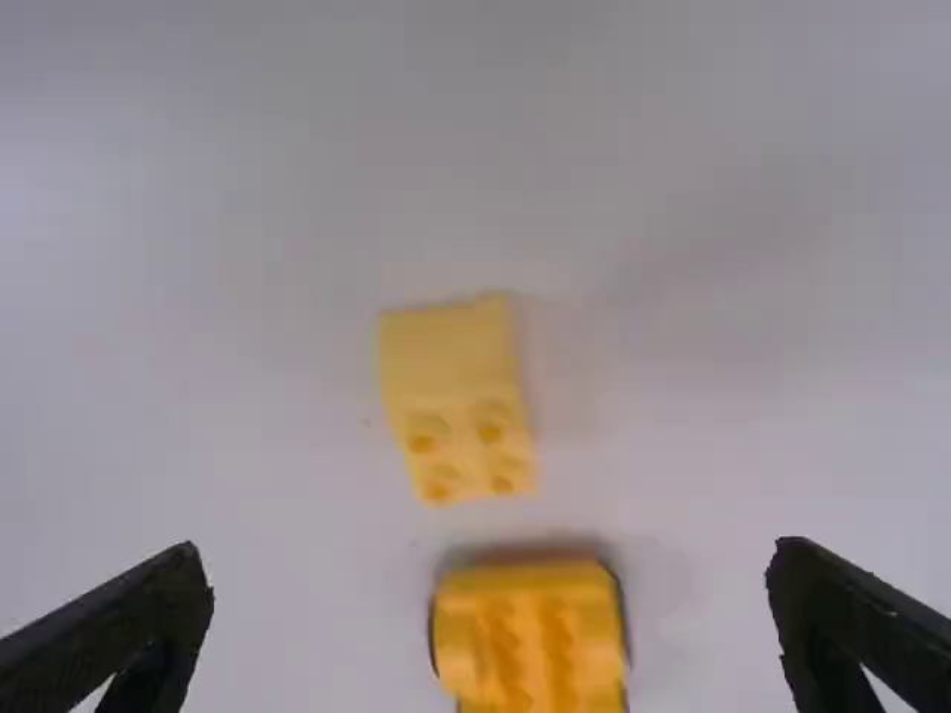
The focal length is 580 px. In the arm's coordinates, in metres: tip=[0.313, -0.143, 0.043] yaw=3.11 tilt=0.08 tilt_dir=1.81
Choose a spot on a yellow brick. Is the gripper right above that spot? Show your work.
Yellow brick: at (453, 394)
Going straight down, the gripper lands at: (486, 402)
Offset right in the picture: about -0.007 m
Offset up in the picture: about 0.002 m
Picture right, in the arm's axes = (cos(yaw), sin(yaw)) = (cos(3.11), sin(3.11)) = (-1.000, 0.032)
Picture up, in the arm's axes = (-sin(yaw), cos(yaw)) = (-0.032, -1.000)
Move = offset right * picture right + offset up * picture up = -0.007 * (-1.000, 0.032) + 0.002 * (-0.032, -1.000) = (0.007, -0.002) m
Goal = tip + move = (0.313, -0.143) + (0.007, -0.002) = (0.320, -0.145) m
Length of the move = sqrt(0.007^2 + (-0.002)^2) = 0.007 m
Lined up (within 0.02 m)? 0.007 < 0.02, so yes
